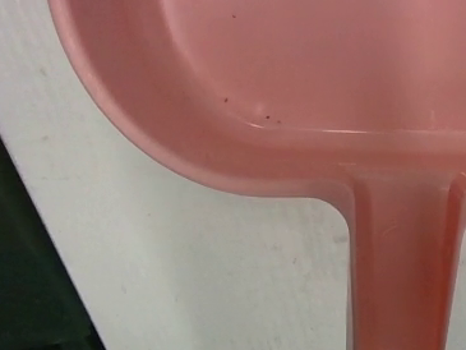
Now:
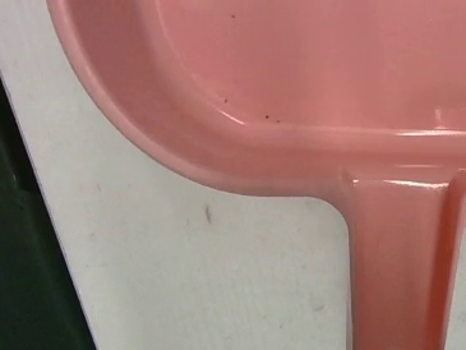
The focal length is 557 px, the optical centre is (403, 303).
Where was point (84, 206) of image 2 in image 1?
[32, 99]
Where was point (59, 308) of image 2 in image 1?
[22, 232]
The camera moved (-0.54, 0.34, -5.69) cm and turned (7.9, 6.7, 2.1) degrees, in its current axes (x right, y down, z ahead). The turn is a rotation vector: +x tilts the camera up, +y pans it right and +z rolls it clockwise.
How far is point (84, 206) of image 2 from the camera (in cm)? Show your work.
Same point in image 1: (32, 99)
Lens distortion: too large to triangulate
Depth ≈ 20.3 cm
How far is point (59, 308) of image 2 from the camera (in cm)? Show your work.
Same point in image 1: (22, 232)
Lens distortion: too large to triangulate
Depth ≈ 21.9 cm
